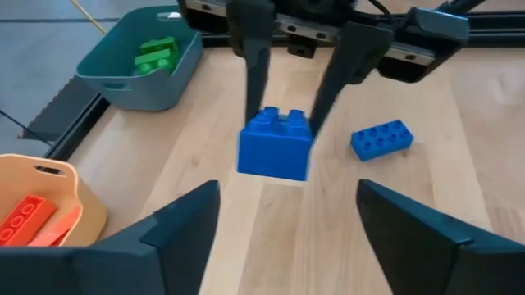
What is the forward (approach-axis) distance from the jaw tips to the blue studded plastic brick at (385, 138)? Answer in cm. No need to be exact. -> 20 cm
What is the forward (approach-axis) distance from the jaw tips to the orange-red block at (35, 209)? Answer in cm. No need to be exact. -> 17 cm
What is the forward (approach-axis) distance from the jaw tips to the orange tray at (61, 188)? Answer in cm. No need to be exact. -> 19 cm
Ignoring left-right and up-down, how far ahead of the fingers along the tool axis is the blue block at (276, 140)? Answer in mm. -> 14 mm
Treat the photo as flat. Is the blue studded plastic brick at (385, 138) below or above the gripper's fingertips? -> above
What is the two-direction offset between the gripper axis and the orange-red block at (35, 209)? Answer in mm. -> 285 mm to the left / 119 mm down
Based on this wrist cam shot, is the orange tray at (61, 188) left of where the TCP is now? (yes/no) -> yes
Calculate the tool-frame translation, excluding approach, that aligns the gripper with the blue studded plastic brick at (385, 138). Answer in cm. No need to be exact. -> 13 cm to the right / 4 cm down
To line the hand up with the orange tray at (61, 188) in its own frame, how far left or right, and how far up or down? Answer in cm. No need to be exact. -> 26 cm to the left / 10 cm down
